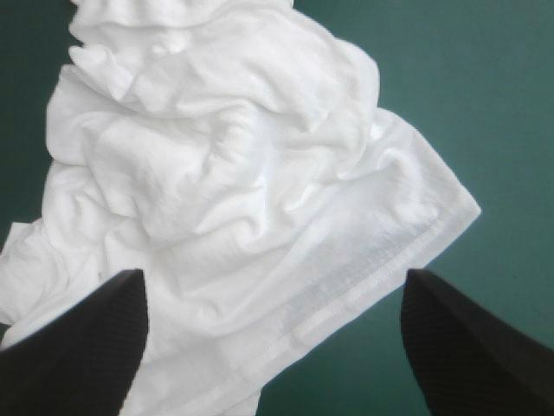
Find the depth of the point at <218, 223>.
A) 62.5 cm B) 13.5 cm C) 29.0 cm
C

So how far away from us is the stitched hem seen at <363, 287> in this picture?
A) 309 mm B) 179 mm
A

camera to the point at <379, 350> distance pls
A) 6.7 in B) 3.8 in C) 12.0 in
C

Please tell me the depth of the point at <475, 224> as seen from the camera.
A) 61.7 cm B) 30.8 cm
B

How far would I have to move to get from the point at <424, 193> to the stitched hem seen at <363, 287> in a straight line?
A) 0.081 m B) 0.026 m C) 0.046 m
A

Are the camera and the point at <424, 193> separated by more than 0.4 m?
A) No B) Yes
A

